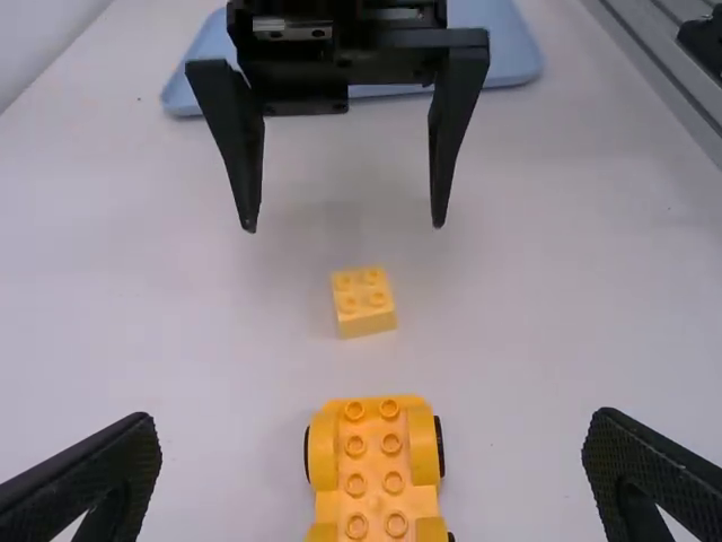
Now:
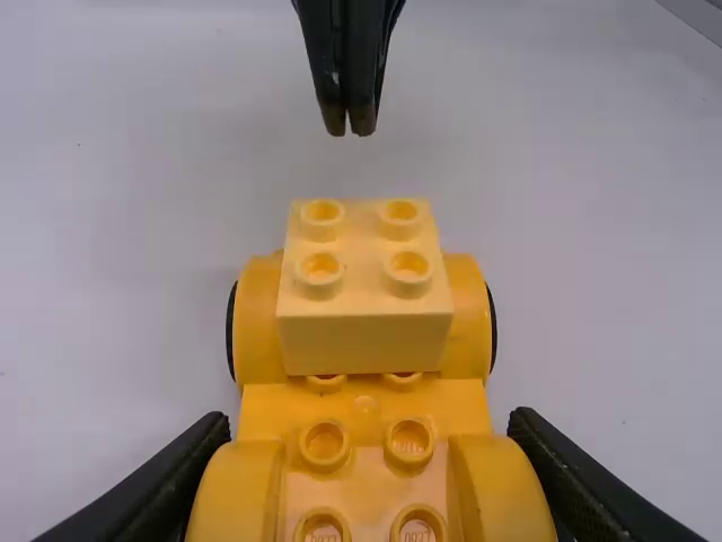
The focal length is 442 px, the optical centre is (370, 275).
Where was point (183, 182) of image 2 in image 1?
[291, 326]
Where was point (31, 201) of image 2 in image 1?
[202, 349]
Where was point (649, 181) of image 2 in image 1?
[612, 301]
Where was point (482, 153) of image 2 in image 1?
[490, 283]
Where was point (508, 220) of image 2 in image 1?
[506, 346]
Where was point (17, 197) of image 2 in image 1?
[193, 345]
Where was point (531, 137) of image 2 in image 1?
[528, 263]
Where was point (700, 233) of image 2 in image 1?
[642, 348]
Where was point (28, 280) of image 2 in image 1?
[217, 410]
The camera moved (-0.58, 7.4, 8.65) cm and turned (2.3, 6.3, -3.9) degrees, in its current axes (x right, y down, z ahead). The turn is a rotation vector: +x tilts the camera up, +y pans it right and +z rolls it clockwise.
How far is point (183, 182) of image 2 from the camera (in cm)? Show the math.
Same point in image 1: (291, 326)
Lens distortion: small
Without the rotation = (291, 326) rotated by (-2.3, -6.3, 3.9) degrees = (235, 338)
Parallax in y = 338 - 182 = 156 px
Pixels from centre = 338 - 275 = 63 px
Depth = (focal length · move down - pixels from centre · move ahead) / parallax = (442 · 7.4 - 63 · 8.65) / 156 = (3270.8 - 544.95) / 156 = 2725.85 / 156 = 17.5 cm
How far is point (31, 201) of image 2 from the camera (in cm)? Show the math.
Same point in image 1: (202, 349)
Lens distortion: small
Without the rotation = (202, 349) rotated by (-2.3, -6.3, 3.9) degrees = (137, 358)
Parallax in y = 358 - 201 = 157 px
Pixels from centre = 358 - 275 = 83 px
Depth = (focal length · move down - pixels from centre · move ahead) / parallax = (442 · 7.4 - 83 · 8.65) / 157 = (3270.8 - 717.95) / 157 = 2552.85 / 157 = 16.3 cm
